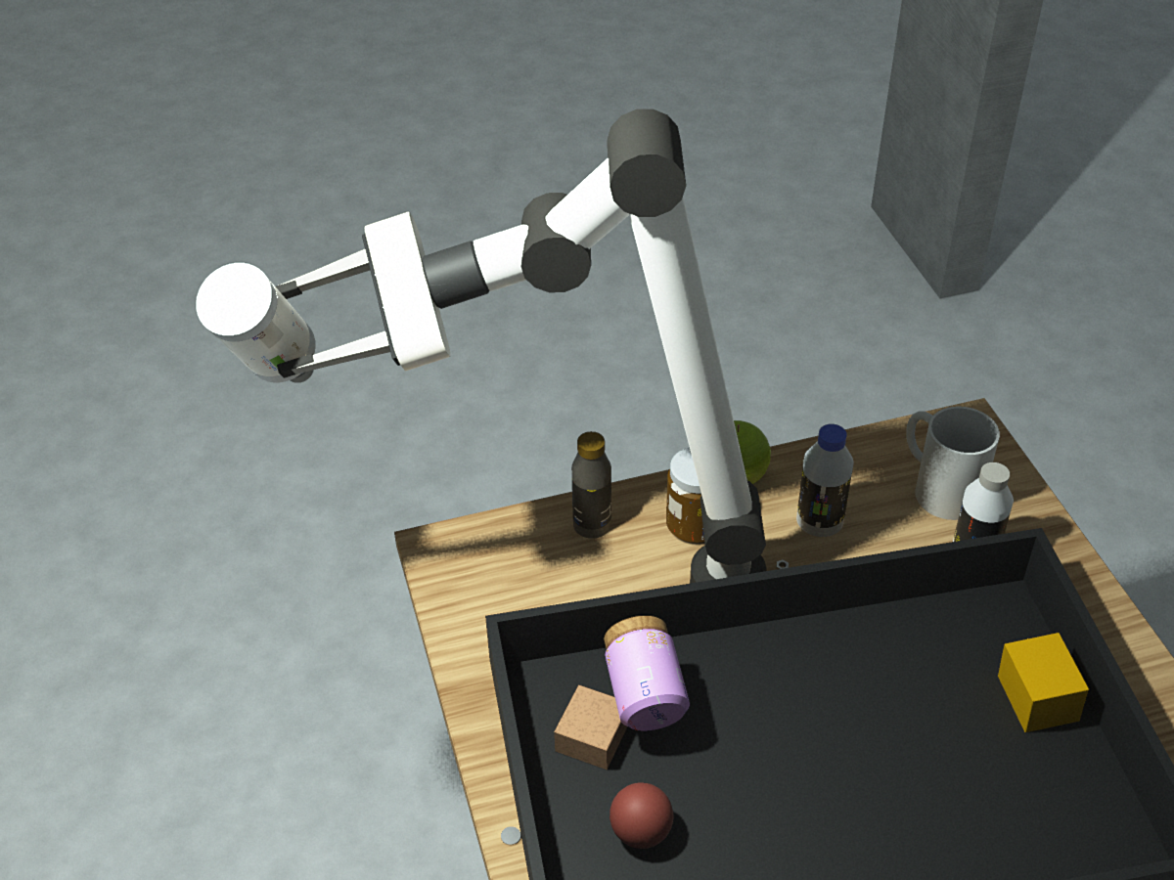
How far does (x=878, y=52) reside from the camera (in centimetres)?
379.5

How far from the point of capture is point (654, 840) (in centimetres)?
135.5

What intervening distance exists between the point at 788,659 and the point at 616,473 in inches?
47.68

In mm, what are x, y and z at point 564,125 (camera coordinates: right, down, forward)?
(-53, -764, 3568)

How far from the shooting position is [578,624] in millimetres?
1516

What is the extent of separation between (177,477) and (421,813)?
876 mm

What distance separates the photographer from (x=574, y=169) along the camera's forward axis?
3.434 m

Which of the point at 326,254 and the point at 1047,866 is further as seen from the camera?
the point at 326,254

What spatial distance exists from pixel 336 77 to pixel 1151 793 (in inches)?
114.68

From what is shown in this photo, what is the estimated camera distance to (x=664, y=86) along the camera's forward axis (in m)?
3.689

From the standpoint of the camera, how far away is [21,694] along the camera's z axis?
2.389 m

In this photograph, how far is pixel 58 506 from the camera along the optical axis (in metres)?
2.688

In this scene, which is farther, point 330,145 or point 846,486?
point 330,145

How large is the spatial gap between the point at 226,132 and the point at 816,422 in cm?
167.2

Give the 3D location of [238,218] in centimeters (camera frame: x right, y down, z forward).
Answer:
(-78.6, -50.0, 331.3)

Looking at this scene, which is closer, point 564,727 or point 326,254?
point 564,727

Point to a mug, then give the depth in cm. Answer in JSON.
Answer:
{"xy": [946, 464], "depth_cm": 162.6}

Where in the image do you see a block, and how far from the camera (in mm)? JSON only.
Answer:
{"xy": [1042, 682], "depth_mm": 1446}

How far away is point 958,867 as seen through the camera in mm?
1366
